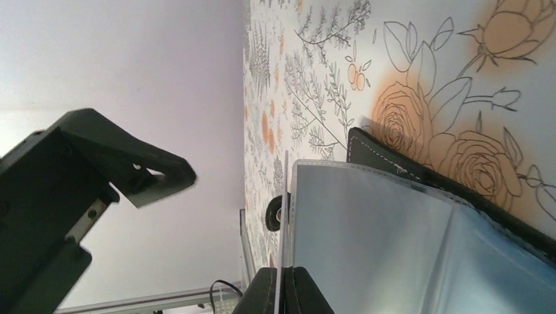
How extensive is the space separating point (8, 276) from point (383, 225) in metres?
0.181

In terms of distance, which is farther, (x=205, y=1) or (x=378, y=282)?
(x=205, y=1)

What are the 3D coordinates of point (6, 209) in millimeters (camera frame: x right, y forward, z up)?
(-131, 155, -25)

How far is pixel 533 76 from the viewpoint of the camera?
0.072m

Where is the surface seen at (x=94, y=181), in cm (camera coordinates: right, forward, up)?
(-11.4, 19.9, -1.5)

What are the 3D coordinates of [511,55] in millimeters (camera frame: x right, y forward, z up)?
(56, 77, 24)

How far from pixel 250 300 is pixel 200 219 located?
2.470 feet

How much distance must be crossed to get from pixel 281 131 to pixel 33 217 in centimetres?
20.7

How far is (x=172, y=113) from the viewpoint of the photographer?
635 millimetres

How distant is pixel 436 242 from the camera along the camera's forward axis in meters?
0.095

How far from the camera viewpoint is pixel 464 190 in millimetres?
92

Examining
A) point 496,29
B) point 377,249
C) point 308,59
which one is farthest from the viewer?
point 308,59

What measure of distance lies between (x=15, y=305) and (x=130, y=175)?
0.083 meters

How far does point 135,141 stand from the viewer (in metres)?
0.166

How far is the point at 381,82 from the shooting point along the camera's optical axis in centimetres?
13.5

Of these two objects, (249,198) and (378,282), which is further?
(249,198)

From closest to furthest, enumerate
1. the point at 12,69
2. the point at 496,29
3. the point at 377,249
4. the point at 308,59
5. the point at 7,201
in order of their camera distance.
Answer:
the point at 496,29
the point at 377,249
the point at 7,201
the point at 308,59
the point at 12,69

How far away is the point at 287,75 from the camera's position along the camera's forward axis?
281mm

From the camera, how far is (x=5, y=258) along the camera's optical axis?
0.518 ft

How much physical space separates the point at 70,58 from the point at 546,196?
25.67 inches

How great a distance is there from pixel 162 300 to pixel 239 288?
218mm

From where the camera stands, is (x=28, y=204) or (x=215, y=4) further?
(x=215, y=4)

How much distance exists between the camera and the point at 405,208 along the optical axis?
104 millimetres
